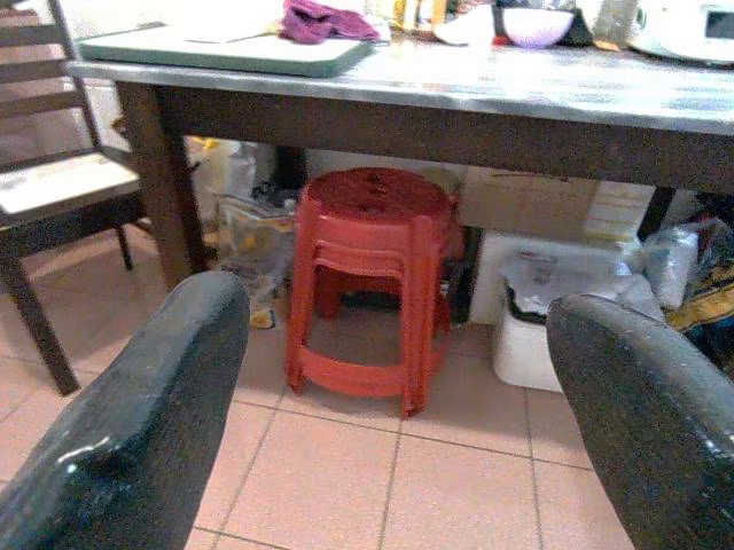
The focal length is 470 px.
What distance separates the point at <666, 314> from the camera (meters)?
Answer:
Estimated at 1.116m.
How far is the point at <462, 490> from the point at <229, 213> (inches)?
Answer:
approx 32.5in
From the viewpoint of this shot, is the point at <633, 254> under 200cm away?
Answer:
yes
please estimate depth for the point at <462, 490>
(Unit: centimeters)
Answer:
Somewhere near 93.8cm.
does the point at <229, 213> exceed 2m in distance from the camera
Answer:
no
